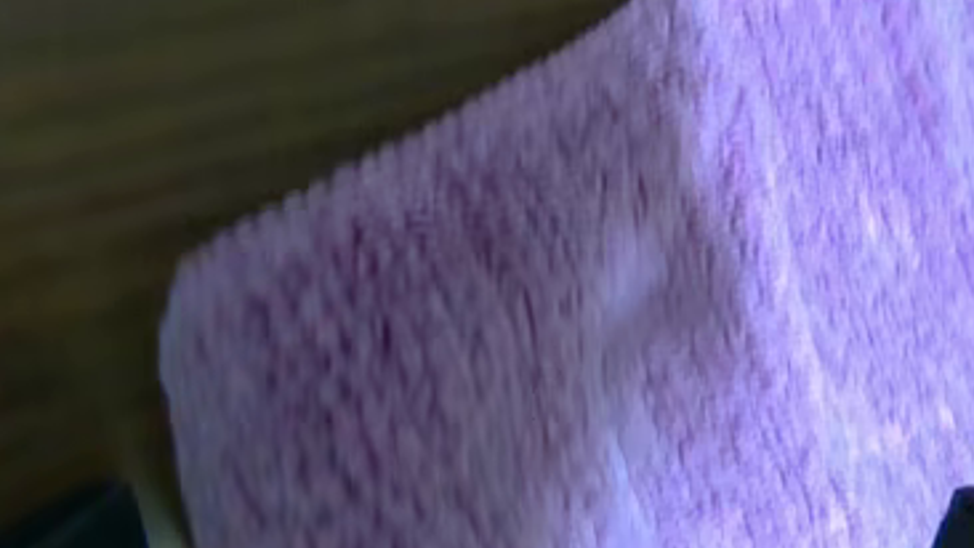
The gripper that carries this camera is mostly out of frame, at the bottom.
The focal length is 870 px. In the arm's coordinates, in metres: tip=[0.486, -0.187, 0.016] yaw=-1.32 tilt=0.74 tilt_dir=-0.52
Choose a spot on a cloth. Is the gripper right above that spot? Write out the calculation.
Cloth: at (826, 259)
Where the gripper would land: (435, 488)
Gap right in the image ≈ 0.079 m
Gap up in the image ≈ 0.031 m
Image right, in the arm's axes = (cos(yaw), sin(yaw)) = (cos(-1.32), sin(-1.32)) = (0.248, -0.969)
Image up, in the arm's axes = (-sin(yaw), cos(yaw)) = (0.969, 0.248)
Move = gap right · image right + gap up · image up = 0.079 · (0.248, -0.969) + 0.031 · (0.969, 0.248) = (0.050, -0.069) m
New position = tip + move = (0.486, -0.187) + (0.050, -0.069) = (0.536, -0.256) m
Distance to move = √(0.050² + (-0.069)²) = 0.085 m
Lined up (within 0.02 m)? 0.085 ≥ 0.02, so no
